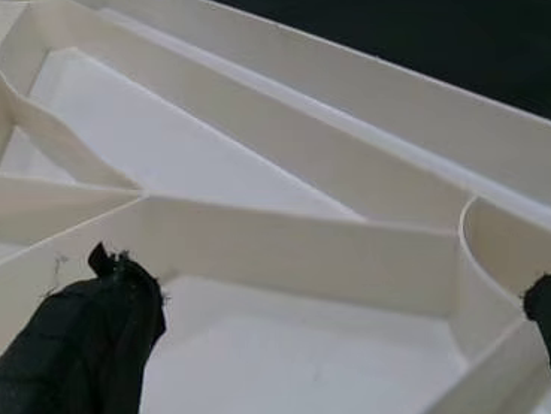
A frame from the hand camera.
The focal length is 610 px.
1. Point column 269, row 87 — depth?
Around 312 mm.
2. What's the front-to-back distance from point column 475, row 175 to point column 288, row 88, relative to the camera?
Point column 288, row 88 is 65 mm farther back.
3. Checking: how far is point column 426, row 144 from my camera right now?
About 260 mm.
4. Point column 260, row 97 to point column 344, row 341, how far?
Looks like 132 mm.
